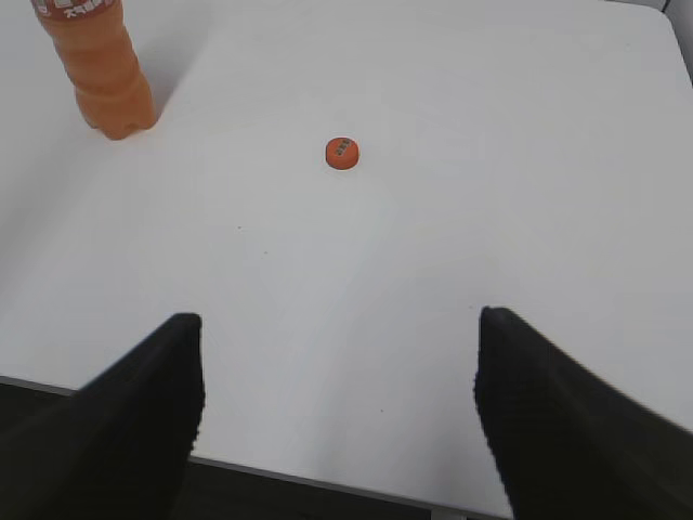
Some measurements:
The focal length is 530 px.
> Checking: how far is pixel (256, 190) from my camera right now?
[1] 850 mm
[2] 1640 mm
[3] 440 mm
3
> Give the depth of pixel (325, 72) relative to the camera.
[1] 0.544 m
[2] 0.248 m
1
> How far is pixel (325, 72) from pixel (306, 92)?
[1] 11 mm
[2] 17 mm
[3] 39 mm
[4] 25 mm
3
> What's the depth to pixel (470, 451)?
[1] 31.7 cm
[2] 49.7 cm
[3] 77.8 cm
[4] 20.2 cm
1
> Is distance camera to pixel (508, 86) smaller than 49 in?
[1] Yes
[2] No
1
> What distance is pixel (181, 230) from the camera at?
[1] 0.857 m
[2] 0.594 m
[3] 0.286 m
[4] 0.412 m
4
